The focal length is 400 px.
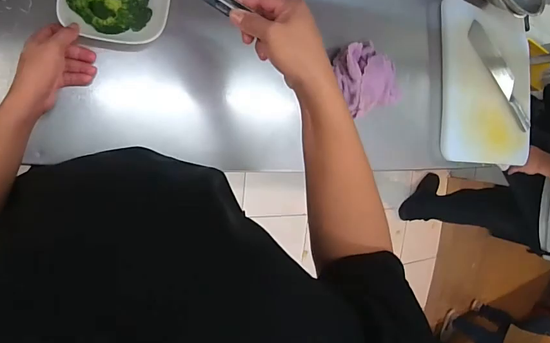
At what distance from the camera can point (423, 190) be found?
206.0cm

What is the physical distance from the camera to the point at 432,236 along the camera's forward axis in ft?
7.226

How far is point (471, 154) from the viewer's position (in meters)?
0.846

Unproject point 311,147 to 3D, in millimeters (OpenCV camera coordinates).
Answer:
(41, -25, 438)

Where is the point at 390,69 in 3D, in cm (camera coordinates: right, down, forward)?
(20.7, -16.6, 65.5)

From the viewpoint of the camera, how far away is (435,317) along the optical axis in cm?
270.5

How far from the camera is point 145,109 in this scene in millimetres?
540

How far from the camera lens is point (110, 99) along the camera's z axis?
508mm

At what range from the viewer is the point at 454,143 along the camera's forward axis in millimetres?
808

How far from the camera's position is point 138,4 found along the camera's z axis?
0.468 m

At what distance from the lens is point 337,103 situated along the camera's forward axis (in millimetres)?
402

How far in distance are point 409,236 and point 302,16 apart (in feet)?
6.377

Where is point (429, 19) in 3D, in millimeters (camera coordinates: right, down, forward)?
(349, -301, 761)
